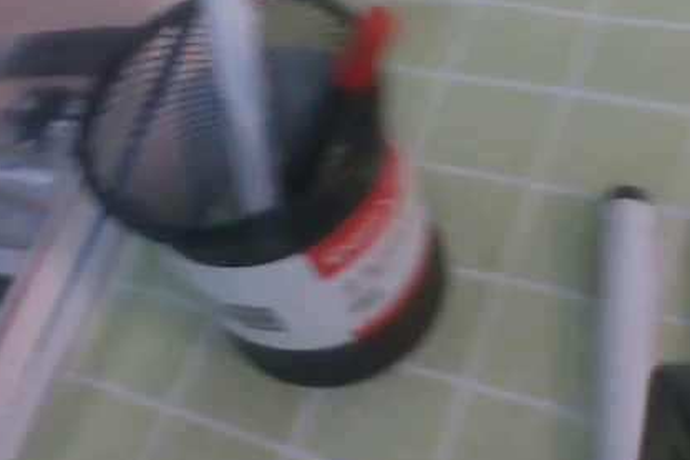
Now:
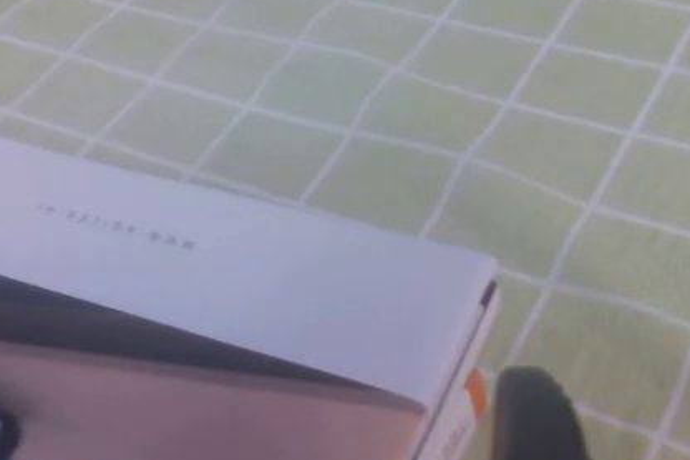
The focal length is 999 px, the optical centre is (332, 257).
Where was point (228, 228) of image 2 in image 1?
out of view
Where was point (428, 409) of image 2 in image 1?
out of view
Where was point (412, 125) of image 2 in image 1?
out of view
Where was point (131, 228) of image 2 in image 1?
out of view
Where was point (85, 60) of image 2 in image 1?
out of view
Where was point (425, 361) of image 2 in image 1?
out of view
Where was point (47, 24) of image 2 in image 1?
out of view
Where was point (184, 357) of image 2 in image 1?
out of view
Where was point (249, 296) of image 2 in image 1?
out of view
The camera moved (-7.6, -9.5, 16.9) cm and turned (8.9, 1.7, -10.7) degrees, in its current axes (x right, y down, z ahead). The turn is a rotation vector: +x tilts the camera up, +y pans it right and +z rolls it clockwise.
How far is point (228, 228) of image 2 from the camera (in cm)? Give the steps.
In image 1: out of view, so can't triangulate
Estimated depth ≈ 26.1 cm
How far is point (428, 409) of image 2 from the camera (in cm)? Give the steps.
In image 1: out of view, so can't triangulate
Estimated depth ≈ 21.7 cm
